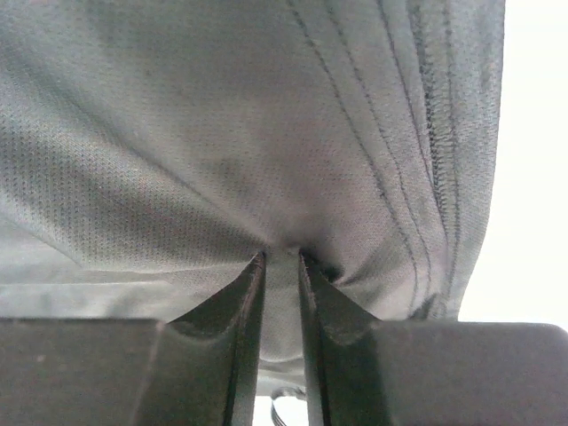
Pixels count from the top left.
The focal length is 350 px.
(1) How far apart are pixel 363,183 and pixel 209,320 in real space, point to point?
Solution: About 6.4 centimeters.
(2) How far apart are pixel 38,335 and pixel 273,220 in real space, point to point?
Solution: About 9.6 centimeters.
(3) How far apart are pixel 553,235 and pixel 127,56 in real space, point to point?
Solution: About 16.0 centimeters.
(4) Camera-to-pixel 196,312 range?
Solution: 8.6 centimeters, roughly.
